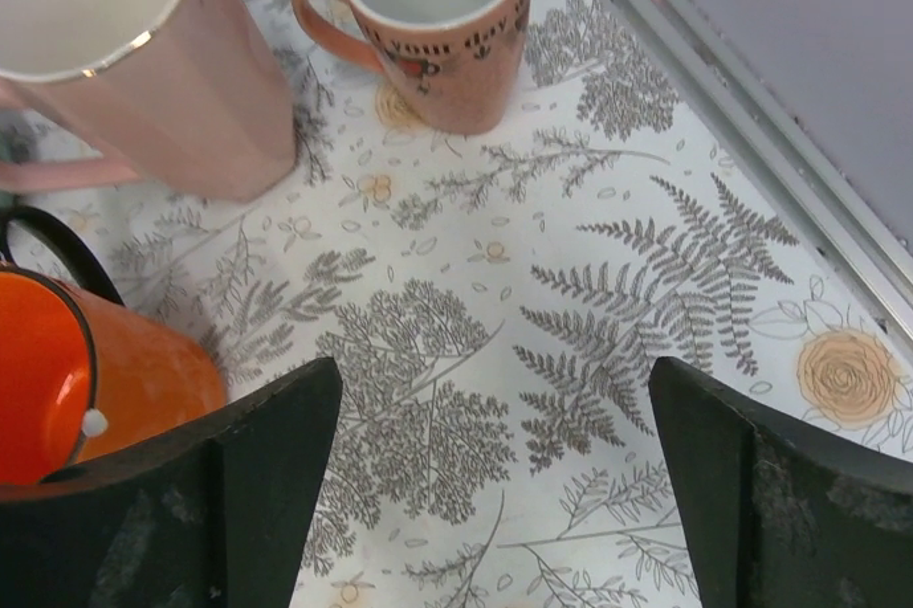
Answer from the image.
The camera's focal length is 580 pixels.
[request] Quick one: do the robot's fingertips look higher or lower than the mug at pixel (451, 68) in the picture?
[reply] lower
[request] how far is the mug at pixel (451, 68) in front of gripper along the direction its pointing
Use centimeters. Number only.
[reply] 12.5
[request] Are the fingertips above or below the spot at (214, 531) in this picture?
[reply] above
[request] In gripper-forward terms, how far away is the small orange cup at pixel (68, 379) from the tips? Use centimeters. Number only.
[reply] 5.0
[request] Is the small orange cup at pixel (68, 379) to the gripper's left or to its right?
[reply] left
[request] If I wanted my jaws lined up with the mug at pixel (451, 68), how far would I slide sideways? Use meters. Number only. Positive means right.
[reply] -0.017
